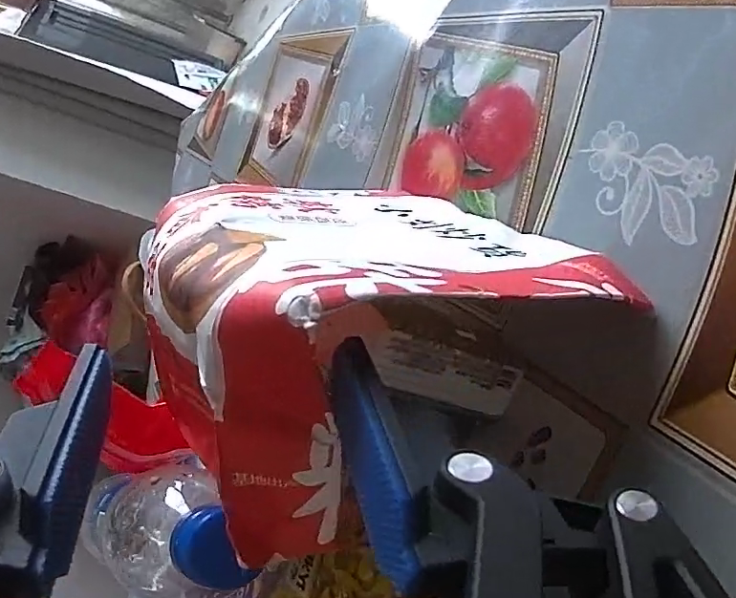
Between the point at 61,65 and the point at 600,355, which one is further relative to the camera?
the point at 61,65

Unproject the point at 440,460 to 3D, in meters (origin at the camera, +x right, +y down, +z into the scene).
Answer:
(0.012, 0.024, 0.087)

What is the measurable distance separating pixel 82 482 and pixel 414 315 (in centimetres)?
9.4

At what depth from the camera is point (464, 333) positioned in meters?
0.172

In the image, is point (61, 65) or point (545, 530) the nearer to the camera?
point (545, 530)

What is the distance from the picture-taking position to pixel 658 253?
16.4cm

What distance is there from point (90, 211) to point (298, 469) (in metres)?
1.329

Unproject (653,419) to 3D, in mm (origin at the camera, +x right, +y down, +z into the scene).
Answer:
(83, 36, 153)

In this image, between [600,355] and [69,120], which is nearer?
[600,355]

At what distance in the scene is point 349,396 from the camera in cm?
10.2

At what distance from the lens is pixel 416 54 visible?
0.290 m

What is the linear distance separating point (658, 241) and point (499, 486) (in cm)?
11.7

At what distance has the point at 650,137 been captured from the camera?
172 millimetres

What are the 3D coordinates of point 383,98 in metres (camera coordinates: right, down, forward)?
(0.011, -0.108, 0.309)

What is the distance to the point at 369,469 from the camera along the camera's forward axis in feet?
0.301

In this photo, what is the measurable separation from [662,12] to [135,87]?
1.340 metres

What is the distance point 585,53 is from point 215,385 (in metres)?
0.179

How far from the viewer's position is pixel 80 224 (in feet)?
4.258

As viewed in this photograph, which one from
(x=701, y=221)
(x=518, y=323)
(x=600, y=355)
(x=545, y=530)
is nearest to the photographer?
(x=545, y=530)

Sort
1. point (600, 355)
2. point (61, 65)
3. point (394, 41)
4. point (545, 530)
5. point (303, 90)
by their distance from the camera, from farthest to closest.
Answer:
point (61, 65) > point (303, 90) > point (394, 41) > point (600, 355) > point (545, 530)

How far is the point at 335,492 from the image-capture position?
0.400 feet

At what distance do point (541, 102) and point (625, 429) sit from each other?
0.410ft

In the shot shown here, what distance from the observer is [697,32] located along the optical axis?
0.157 metres
